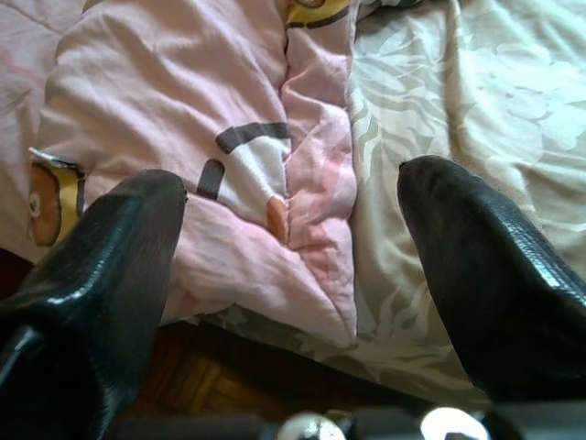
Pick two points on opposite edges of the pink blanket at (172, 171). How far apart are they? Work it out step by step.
True size ~ 18.6 cm
Edges: (33, 171), (353, 172)
Size in the image = sqrt((353 - 33)**2 + (172 - 171)**2) = 320 px
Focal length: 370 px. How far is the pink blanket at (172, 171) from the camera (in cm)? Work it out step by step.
Distance = focal length * true size / size in the image = 370 * 18.6 / 320 = 21.5 cm
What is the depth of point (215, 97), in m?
0.21
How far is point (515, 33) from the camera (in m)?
0.29
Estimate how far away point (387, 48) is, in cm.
29.4
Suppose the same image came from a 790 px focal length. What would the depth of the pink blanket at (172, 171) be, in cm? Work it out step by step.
Distance = focal length * true size / size in the image = 790 * 18.6 / 320 = 45.9 cm
